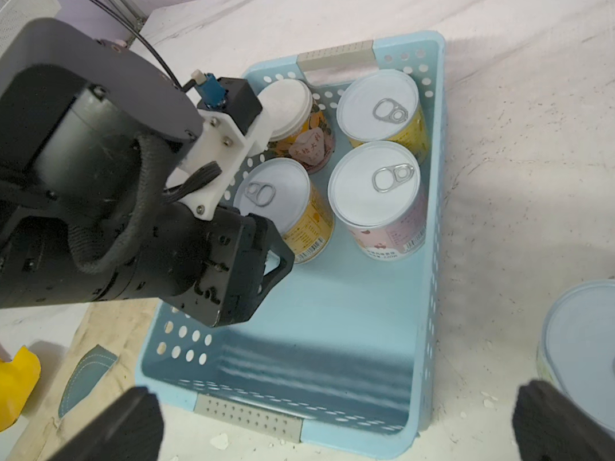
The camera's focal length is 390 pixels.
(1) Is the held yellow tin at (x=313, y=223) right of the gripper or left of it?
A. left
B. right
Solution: A
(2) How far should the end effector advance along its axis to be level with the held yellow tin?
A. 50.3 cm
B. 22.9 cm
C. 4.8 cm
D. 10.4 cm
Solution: B
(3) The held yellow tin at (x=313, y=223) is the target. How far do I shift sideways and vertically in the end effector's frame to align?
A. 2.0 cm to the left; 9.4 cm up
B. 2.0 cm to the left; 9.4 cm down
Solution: B
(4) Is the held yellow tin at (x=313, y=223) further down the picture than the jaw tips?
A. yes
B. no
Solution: B
